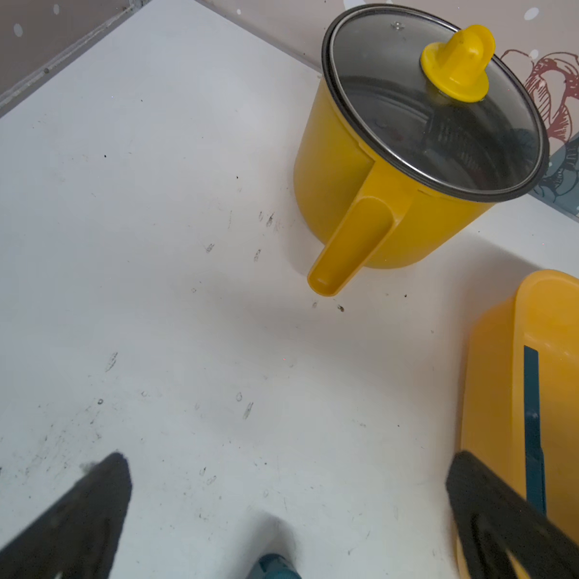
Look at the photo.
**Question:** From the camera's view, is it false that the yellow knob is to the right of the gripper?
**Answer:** No

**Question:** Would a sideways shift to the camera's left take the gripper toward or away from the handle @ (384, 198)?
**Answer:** Away from

